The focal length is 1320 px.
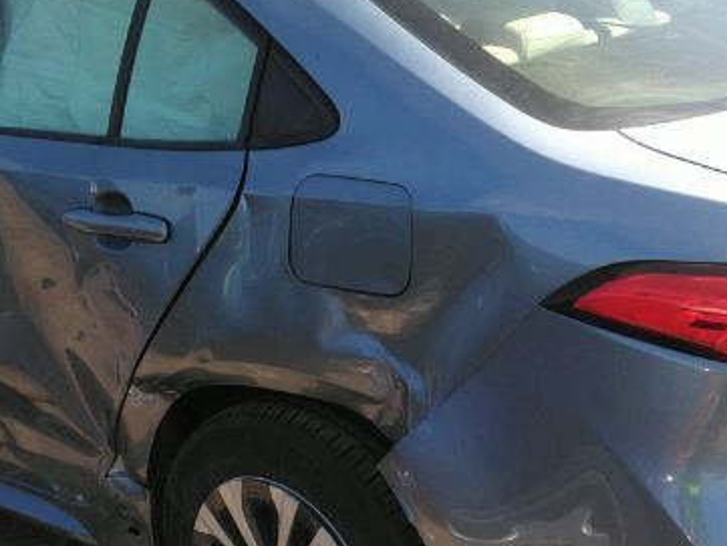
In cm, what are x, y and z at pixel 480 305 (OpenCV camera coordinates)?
(18, 5, 203)

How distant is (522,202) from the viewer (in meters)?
2.00

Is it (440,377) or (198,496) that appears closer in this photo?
(440,377)

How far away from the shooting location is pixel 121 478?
2.68 m

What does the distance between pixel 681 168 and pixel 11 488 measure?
1.73 meters

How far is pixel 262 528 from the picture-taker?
7.95 feet

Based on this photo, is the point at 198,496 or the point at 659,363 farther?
the point at 198,496

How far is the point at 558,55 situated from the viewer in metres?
2.36

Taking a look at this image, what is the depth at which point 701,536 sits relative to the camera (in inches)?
74.0

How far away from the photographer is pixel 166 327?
2.45 meters

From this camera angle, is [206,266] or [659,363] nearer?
[659,363]

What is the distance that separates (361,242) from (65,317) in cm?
78

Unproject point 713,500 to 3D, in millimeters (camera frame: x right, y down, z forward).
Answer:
(500, 325, 1882)

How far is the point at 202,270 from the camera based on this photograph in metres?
2.38

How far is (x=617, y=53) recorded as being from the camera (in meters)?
2.42

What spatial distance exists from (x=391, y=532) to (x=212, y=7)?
104 cm

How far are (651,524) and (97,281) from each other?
119 cm

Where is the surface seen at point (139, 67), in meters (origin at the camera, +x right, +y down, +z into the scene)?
(-0.44, -0.40, 2.62)

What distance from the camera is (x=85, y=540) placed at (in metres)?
2.82

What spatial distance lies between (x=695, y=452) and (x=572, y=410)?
0.18 metres

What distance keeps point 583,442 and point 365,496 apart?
432mm
